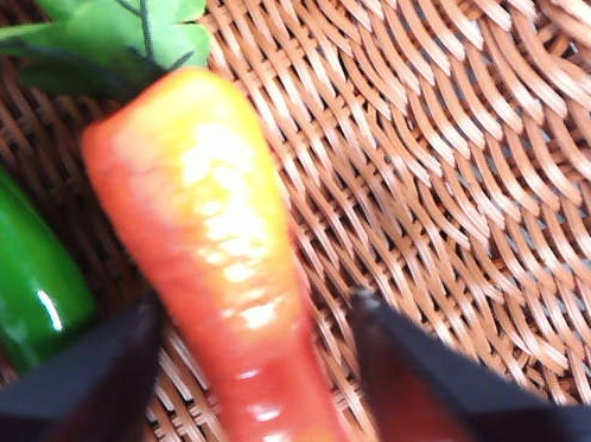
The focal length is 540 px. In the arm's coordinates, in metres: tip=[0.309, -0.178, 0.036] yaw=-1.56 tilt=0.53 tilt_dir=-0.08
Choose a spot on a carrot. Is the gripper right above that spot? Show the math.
Carrot: pixel (220, 255)
Where the gripper would land: (257, 305)
Offset right in the image: about -0.009 m
Offset up in the image: about 0.011 m
Image right, in the arm's axes = (cos(yaw), sin(yaw)) = (cos(-1.56), sin(-1.56)) = (0.011, -1.000)
Image up, in the arm's axes = (-sin(yaw), cos(yaw)) = (1.000, 0.011)
Move = offset right * image right + offset up * image up = -0.009 * (0.011, -1.000) + 0.011 * (1.000, 0.011) = (0.011, 0.009) m
Goal = tip + move = (0.309, -0.178) + (0.011, 0.009) = (0.320, -0.169) m
Length of the move = sqrt(0.011^2 + 0.009^2) = 0.014 m
Lined up (within 0.02 m)? 0.014 < 0.02, so yes
